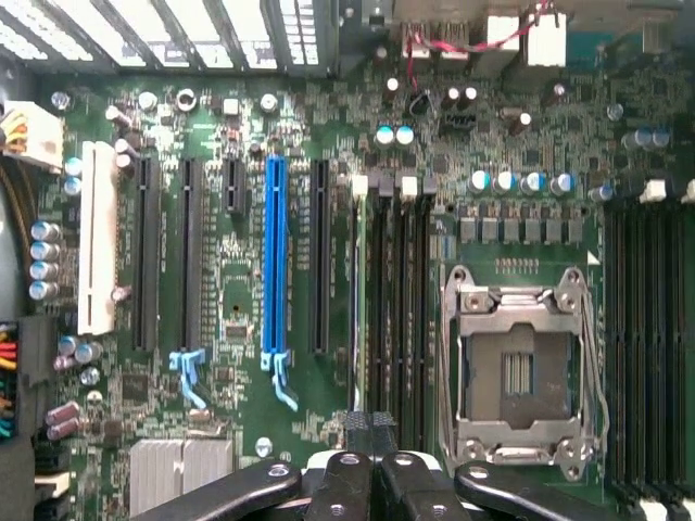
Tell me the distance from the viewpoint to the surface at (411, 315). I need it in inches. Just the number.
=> 8.0
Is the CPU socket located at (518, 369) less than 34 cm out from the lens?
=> yep
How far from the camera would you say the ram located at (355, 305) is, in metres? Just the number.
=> 0.205
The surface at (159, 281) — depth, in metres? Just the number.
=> 0.204
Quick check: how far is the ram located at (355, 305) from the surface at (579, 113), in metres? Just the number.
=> 0.147
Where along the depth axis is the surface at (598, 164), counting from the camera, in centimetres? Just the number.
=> 21.1
